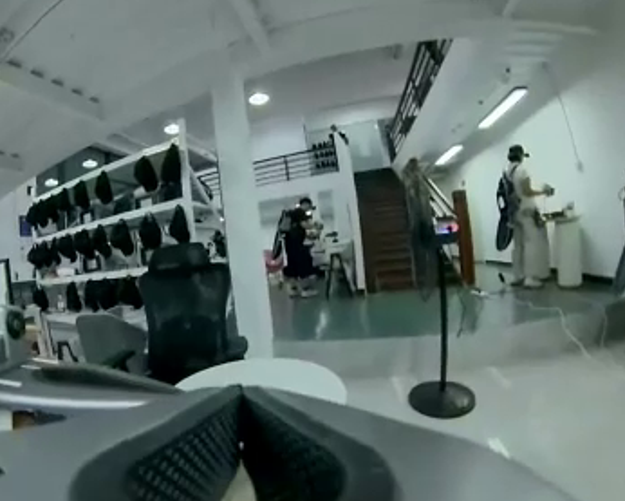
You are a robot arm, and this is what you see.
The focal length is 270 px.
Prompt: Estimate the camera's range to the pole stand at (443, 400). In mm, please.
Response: Approximately 1520 mm.

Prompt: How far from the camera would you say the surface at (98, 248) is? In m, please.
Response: Approximately 1.655 m.

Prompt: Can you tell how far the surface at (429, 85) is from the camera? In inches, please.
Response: Depth: 173.8 in.

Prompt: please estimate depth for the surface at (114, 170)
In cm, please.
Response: It's 168.3 cm away.

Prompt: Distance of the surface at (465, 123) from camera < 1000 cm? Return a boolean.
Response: True

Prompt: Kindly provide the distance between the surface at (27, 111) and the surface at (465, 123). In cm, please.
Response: Somewhere around 627.4 cm.

